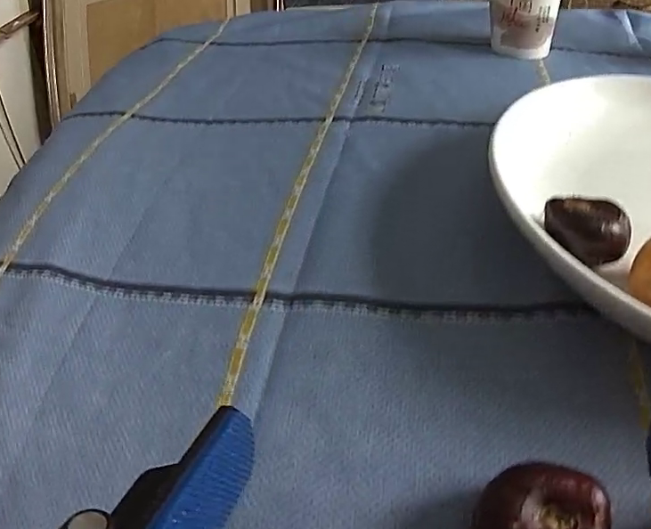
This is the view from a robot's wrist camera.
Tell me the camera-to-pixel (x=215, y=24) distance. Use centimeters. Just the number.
54.9
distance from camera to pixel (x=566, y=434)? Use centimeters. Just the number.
17.2
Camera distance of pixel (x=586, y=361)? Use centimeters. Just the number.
19.4
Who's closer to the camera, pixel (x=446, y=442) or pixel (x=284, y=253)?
pixel (x=446, y=442)
